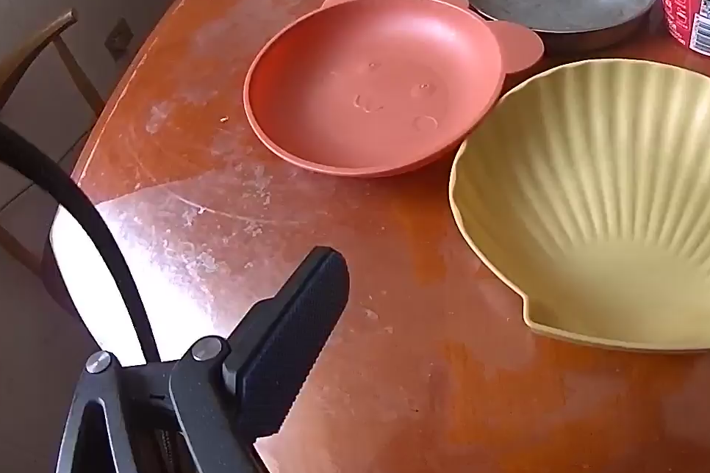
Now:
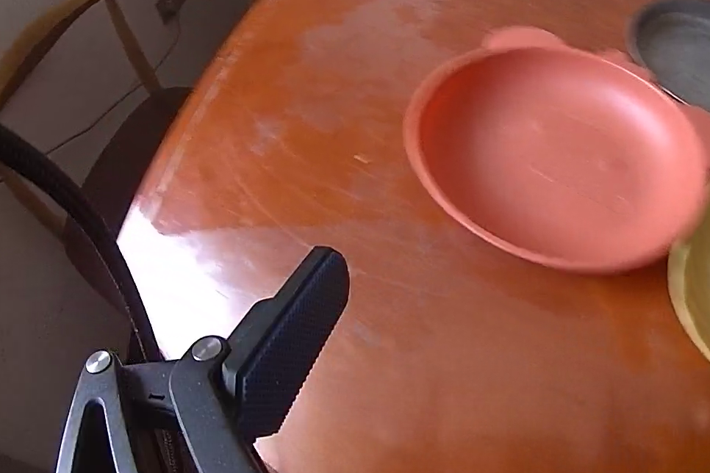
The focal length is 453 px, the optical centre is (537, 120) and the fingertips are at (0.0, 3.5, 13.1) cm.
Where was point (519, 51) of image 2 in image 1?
[344, 5]
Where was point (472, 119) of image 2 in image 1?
[303, 72]
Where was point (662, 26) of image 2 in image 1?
out of view
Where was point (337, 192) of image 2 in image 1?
[202, 150]
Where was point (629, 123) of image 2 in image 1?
[441, 48]
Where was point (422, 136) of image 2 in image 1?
[255, 89]
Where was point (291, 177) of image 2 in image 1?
[171, 145]
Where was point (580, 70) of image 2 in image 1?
[399, 11]
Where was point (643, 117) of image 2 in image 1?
[453, 41]
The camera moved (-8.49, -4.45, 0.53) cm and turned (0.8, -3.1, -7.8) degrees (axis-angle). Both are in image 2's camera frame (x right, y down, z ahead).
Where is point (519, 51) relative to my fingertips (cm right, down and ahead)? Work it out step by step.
Same point in image 1: (344, 5)
Lens distortion: too large to triangulate
Depth by eye: about 27.0 cm
Right of the camera = (x - centre x) * depth / focal length = (519 - 537) * 27.0 / 453 = -1.1 cm
Down from the camera = (y - centre y) * depth / focal length = (51 - 120) * 27.0 / 453 = -4.1 cm
Offset = (right, down, depth) - fingertips = (-1.1, -4.1, 27.0) - (0.0, 3.5, 13.1) = (-1.1, -7.6, 13.9) cm
If I closed now, would that point be between the fingertips? no
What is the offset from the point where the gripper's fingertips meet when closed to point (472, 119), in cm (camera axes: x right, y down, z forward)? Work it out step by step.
Same point in image 1: (303, 72)
Lens distortion: too large to triangulate
Depth by eye: about 25.3 cm
Right of the camera = (x - centre x) * depth / focal length = (472 - 537) * 25.3 / 453 = -3.6 cm
Down from the camera = (y - centre y) * depth / focal length = (119 - 120) * 25.3 / 453 = -0.1 cm
Offset = (right, down, depth) - fingertips = (-3.6, -0.1, 25.3) - (0.0, 3.5, 13.1) = (-3.6, -3.6, 12.2) cm
If I closed now, would that point be between the fingertips? no
